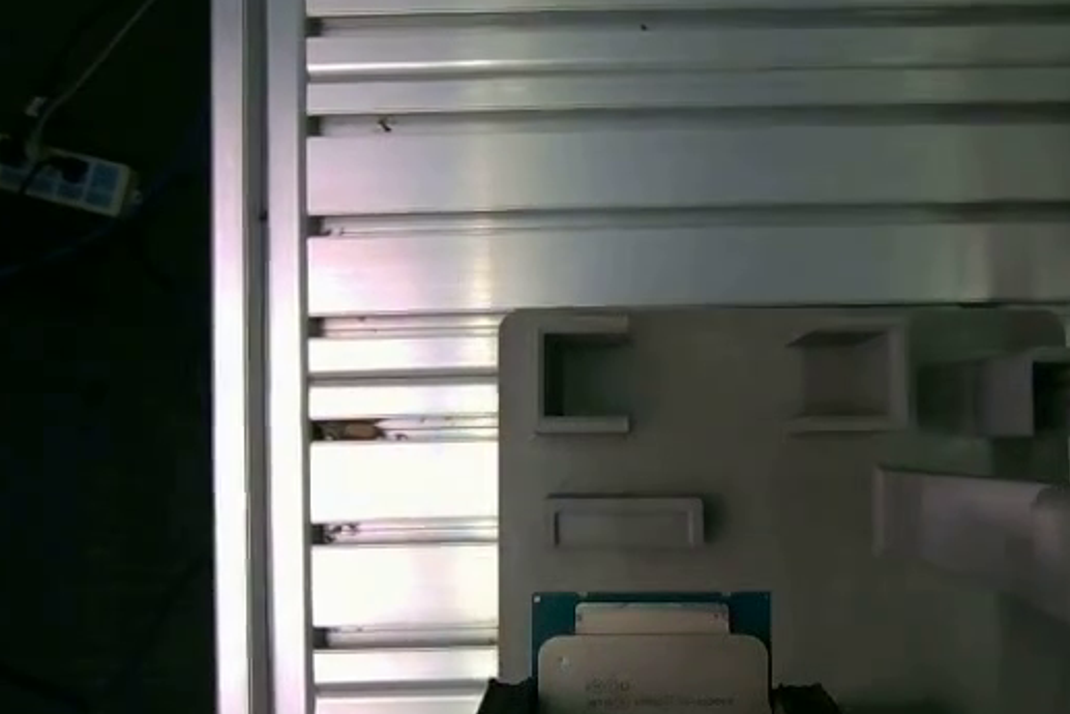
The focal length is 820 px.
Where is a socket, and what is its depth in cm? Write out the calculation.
Pixel: (102, 191)
Edges: (40, 199), (53, 149)
Size in the image = √((53 - 40)² + (199 - 149)²) = 52 px
Physical size ≈ 7.1 cm
Distance = focal length · physical size / size in the image = 820 · 7.1 / 52 = 112.0 cm
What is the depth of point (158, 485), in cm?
111.7
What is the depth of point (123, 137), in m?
1.140
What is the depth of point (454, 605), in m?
0.313
